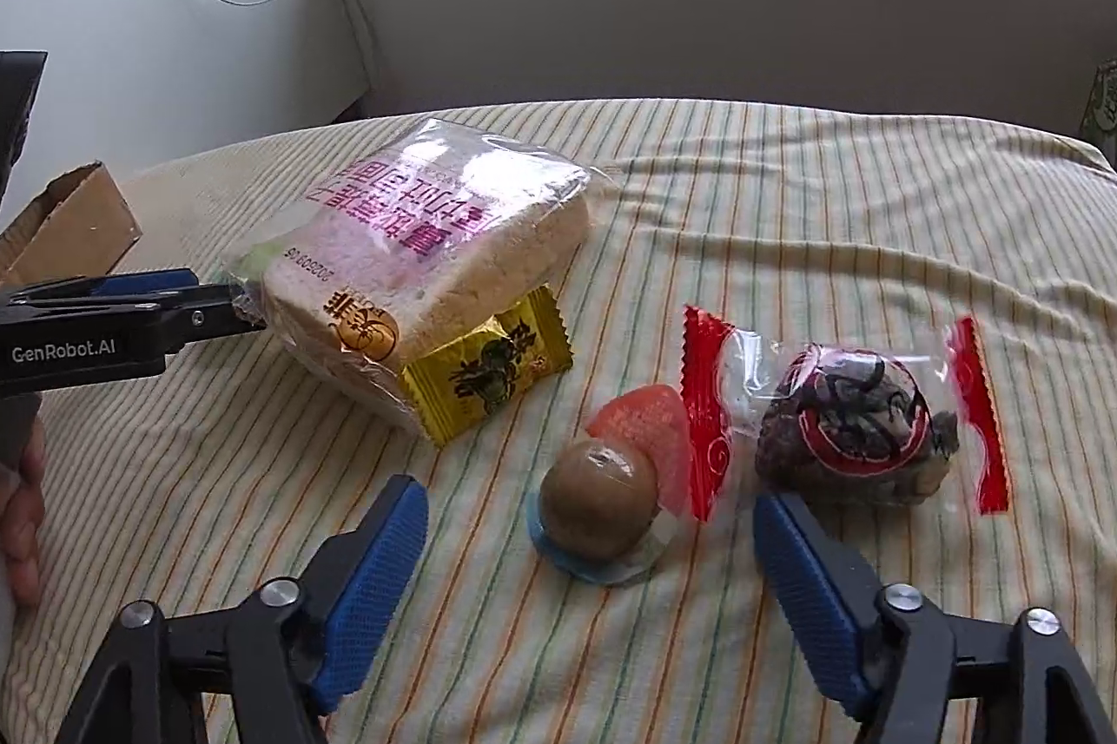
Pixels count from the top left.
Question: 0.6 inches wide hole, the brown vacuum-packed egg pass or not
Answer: no

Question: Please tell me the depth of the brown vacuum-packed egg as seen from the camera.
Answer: 4.4 inches

